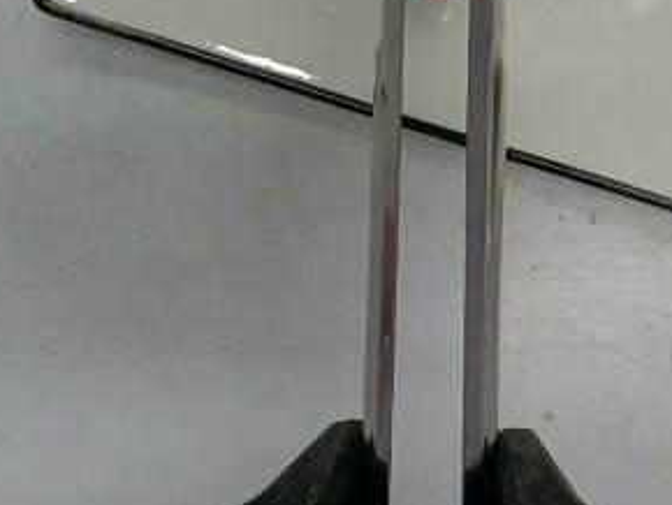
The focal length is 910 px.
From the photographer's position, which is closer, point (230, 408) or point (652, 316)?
point (652, 316)

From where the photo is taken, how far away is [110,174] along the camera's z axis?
0.288 meters

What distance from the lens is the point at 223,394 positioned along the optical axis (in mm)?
300

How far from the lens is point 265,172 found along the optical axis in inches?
11.13

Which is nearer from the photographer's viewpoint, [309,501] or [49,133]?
[309,501]

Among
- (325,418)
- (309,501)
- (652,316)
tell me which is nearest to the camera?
(309,501)

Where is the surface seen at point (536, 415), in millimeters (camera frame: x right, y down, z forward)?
(65, 53, 289)

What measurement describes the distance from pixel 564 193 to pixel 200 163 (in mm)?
110

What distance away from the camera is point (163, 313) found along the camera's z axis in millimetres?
296

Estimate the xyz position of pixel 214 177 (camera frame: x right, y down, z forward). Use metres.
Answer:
(-0.035, -0.022, 0.285)

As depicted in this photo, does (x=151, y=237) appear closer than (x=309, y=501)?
No

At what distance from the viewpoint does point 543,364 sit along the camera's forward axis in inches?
11.24

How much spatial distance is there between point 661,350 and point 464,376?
0.064 m

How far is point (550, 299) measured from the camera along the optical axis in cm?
28.1

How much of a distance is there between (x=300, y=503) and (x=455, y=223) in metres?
0.182

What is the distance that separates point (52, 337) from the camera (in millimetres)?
303

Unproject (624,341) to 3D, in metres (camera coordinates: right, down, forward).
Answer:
(0.092, 0.028, 0.281)

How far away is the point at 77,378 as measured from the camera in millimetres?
305

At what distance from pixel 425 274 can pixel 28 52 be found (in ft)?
0.432

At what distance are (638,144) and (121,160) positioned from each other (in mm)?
152

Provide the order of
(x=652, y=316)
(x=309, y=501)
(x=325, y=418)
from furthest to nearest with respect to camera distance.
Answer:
(x=325, y=418) → (x=652, y=316) → (x=309, y=501)

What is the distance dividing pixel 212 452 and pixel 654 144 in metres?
0.172

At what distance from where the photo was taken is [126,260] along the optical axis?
29.4cm
